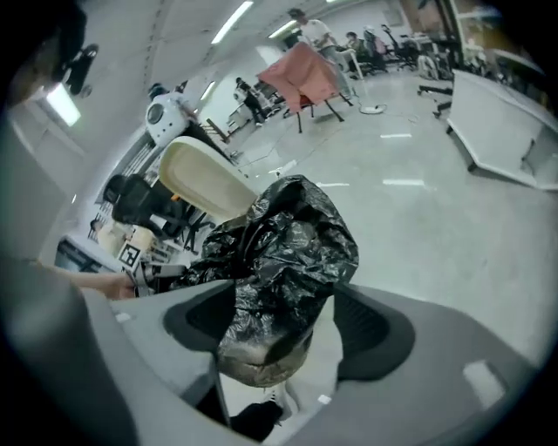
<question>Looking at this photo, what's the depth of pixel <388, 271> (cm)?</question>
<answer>38.3cm</answer>
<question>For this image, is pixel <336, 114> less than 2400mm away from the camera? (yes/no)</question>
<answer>yes</answer>
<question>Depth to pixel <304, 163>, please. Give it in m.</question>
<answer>1.049m</answer>
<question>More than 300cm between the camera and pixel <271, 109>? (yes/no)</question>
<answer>yes</answer>
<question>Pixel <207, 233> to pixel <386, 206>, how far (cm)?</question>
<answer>168.4cm</answer>
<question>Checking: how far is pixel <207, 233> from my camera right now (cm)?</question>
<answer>147.3cm</answer>
